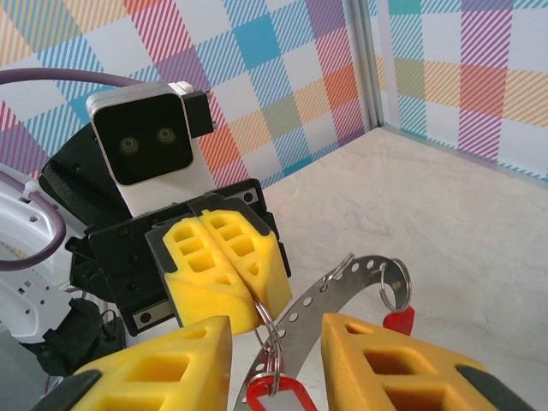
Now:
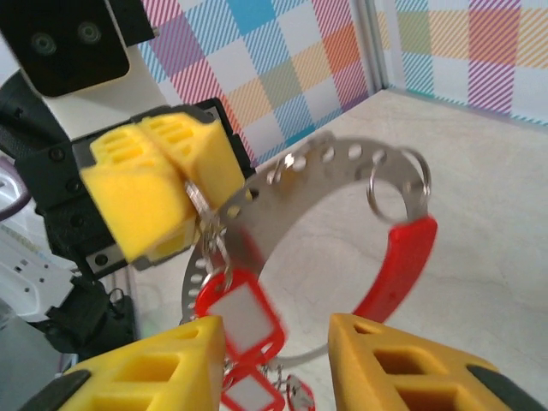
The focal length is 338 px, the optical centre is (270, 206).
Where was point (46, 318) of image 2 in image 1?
[42, 340]
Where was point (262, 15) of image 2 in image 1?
[268, 53]
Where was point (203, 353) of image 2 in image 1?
on the gripper
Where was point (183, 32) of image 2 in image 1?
[192, 64]
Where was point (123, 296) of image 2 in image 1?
[115, 318]
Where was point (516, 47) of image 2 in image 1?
[503, 102]
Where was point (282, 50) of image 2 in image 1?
[285, 85]
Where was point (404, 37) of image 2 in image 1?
[400, 81]
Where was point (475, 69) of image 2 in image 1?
[465, 117]
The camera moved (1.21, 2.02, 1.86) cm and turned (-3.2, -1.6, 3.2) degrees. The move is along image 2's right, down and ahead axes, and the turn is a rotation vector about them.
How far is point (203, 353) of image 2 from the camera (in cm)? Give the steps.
In image 1: it moves with the camera, so can't triangulate
Depth by eye: about 7.1 cm
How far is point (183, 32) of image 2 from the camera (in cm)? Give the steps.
In image 1: (192, 64)
Lens distortion: small
Without the rotation = (192, 64) rotated by (3.2, 1.6, -3.2) degrees = (192, 47)
Parallax in y = 47 - 32 = 15 px
Pixels from centre = 47 - 206 = -159 px
Depth = (focal length * move down - pixels from centre * move ahead) / parallax = (338 * 2.02 - (-159) * 1.86) / 15 = (682.76 - (-295.74)) / 15 = 978.5 / 15 = 65.2 cm
